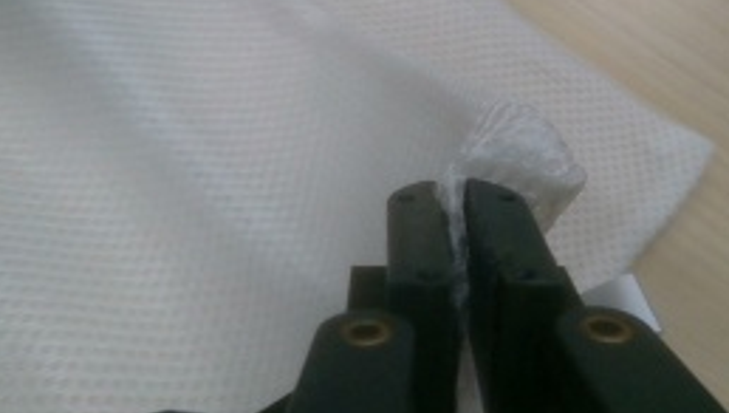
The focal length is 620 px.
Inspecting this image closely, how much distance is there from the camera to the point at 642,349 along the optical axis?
6.5cm

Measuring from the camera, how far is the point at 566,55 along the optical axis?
22.9cm

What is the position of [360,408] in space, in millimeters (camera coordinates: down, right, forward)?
(19, 0, 59)

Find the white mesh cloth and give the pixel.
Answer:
[148, 137]

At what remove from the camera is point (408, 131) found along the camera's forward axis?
20.7 cm

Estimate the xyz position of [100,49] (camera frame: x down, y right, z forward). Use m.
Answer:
(-0.054, -0.090, 0.212)

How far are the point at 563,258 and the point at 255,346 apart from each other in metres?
0.100

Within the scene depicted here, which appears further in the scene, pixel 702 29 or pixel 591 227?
pixel 702 29

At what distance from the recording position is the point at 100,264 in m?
0.186

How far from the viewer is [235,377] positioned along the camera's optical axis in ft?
0.569

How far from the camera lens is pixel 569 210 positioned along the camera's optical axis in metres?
0.204

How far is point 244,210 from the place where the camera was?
19.2 centimetres

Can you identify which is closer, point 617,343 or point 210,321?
point 617,343

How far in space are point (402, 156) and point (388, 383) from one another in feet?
0.474

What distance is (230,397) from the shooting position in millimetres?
171

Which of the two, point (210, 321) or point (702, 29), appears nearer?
point (210, 321)

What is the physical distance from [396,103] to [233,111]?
55 mm

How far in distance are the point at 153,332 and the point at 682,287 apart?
0.166 meters
